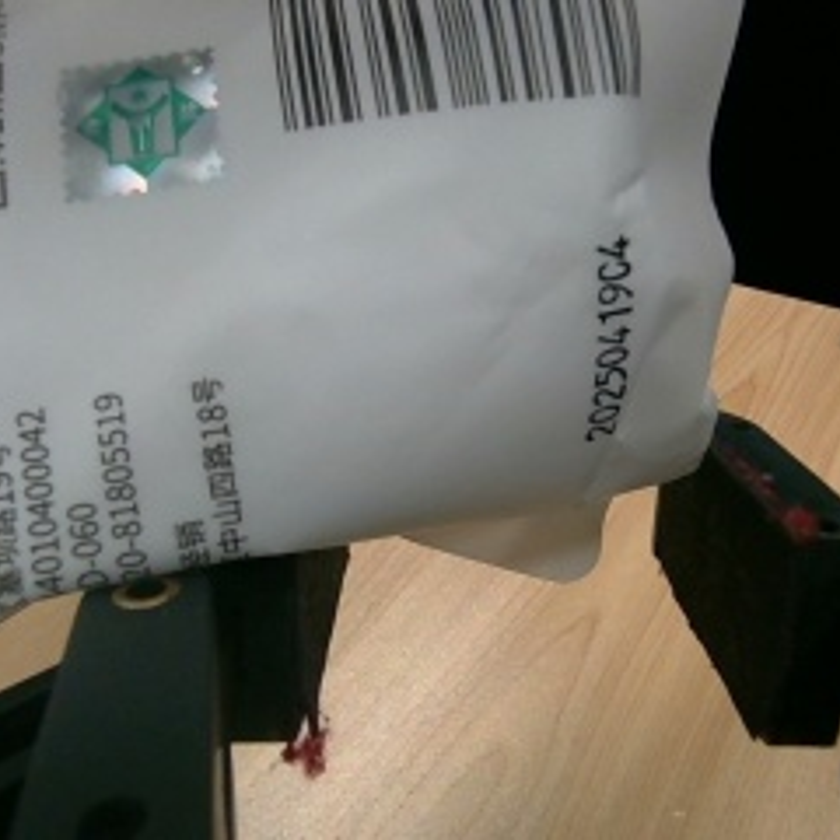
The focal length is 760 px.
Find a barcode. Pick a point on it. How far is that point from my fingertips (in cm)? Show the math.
Where the fingertips would meet: at (496, 471), depth ≈ 11.4 cm
Barcode: at (376, 57), depth ≈ 5.8 cm
Forward = object depth - fingertip depth = 5.8 - 11.4 = -5.6 cm
Right of the fingertips ≈ -1.4 cm
Down from the fingertips ≈ -3.5 cm
Distance = √(forward² + right² + down²) = √((-5.6)² + (-1.4)² + (-3.5)²) = 6.8 cm
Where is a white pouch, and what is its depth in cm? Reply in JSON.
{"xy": [190, 281], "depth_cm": 5.6}
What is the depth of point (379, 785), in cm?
17.1
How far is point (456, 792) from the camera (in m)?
0.169
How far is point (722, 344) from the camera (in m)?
0.326
